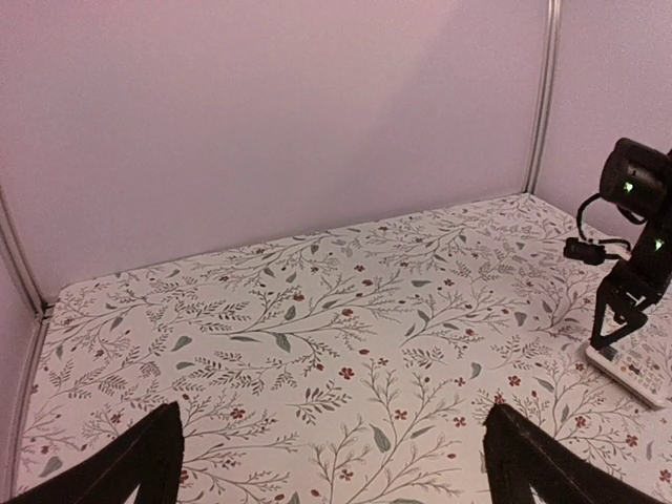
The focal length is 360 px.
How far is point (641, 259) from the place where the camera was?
0.282 metres

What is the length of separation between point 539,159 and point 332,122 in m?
0.638

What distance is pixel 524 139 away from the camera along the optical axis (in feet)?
2.727

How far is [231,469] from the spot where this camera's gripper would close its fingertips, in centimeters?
25.5

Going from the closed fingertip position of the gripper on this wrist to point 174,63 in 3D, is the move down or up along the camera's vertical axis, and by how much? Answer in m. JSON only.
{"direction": "up", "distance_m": 0.318}

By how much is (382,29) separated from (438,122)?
9.05 inches

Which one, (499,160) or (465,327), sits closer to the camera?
(465,327)

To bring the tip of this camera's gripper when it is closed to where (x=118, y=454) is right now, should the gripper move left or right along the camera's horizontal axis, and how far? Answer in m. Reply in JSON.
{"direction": "left", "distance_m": 0.049}

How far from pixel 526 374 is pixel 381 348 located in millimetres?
182

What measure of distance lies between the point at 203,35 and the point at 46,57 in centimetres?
23.7

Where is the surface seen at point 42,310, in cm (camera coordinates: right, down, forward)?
(-50.2, 10.9, 47.3)

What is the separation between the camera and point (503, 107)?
75.1 cm

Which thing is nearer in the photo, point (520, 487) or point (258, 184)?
point (520, 487)

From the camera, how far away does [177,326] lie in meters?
0.440

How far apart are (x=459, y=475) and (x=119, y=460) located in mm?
311

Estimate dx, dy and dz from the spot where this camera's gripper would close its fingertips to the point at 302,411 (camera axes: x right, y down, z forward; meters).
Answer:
(-0.031, 0.116, 0.246)

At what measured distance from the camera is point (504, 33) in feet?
2.134

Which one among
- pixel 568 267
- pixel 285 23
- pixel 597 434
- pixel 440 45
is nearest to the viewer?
pixel 597 434

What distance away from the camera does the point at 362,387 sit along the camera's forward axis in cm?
36.6

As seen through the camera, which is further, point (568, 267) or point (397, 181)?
point (397, 181)

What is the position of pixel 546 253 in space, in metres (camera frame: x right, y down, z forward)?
(0.411, 0.012, 0.608)

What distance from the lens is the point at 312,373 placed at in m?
0.383

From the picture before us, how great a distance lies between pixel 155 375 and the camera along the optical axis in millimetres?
366

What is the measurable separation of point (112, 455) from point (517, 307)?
20.72 inches

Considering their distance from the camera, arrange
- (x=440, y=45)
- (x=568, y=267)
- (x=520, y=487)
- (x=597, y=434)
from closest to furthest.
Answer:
(x=520, y=487)
(x=597, y=434)
(x=568, y=267)
(x=440, y=45)

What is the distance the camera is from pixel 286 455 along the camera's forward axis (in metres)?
0.294

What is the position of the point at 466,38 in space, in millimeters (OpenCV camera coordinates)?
(276, -431, 620)
